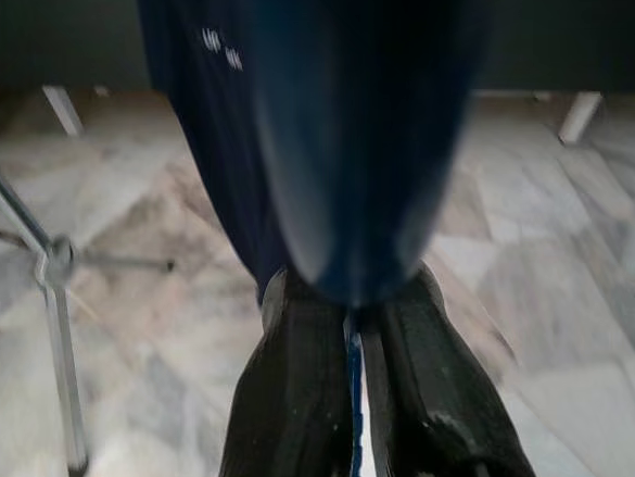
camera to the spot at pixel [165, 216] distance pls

111.5 cm.

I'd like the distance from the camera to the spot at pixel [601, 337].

89.0 cm.

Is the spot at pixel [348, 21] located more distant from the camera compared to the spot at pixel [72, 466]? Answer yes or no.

No.

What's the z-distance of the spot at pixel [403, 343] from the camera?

6.5 cm.

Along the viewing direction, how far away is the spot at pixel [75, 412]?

70.8 cm.

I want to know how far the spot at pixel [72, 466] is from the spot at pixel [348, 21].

87.1 cm.

